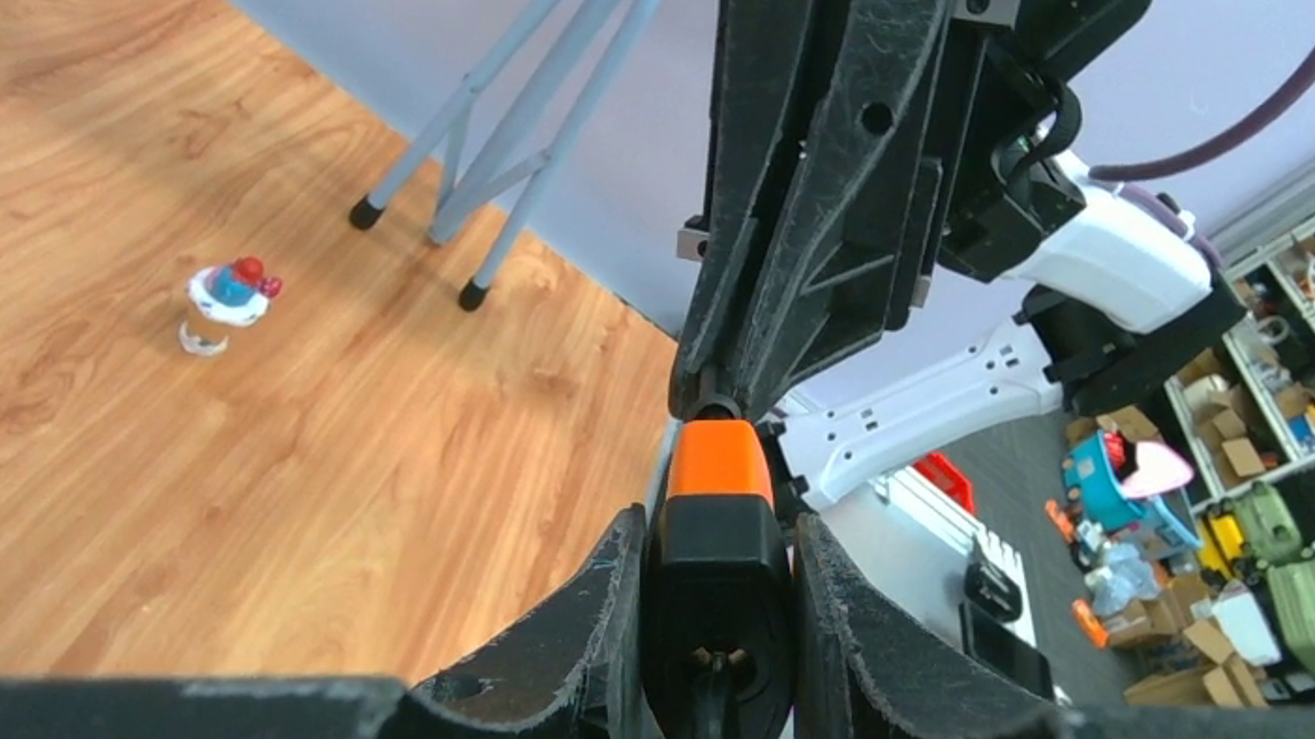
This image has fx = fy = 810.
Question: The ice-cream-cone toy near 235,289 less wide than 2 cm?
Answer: No.

